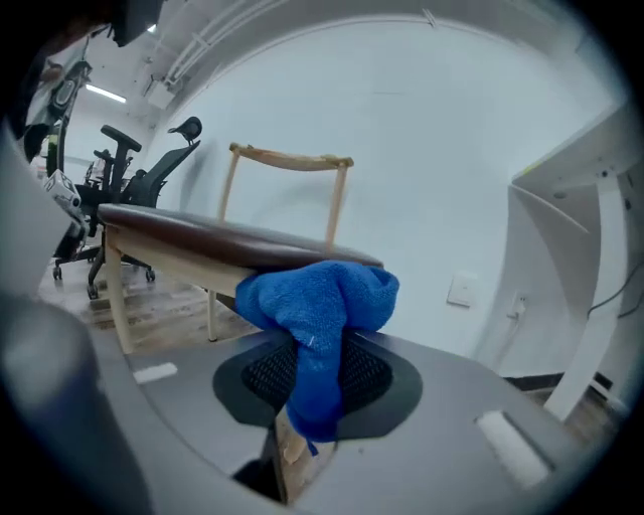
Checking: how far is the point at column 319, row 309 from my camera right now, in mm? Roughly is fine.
80 mm
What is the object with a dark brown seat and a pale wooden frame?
A wooden chair
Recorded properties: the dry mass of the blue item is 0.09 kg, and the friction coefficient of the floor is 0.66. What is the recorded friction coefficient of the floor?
The recorded friction coefficient of the floor is 0.66.
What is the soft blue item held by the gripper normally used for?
It is normally used for wiping or drying surfaces.
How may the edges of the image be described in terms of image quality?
Dark, with fisheye distortion
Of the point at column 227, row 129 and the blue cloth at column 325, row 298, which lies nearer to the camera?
the blue cloth at column 325, row 298
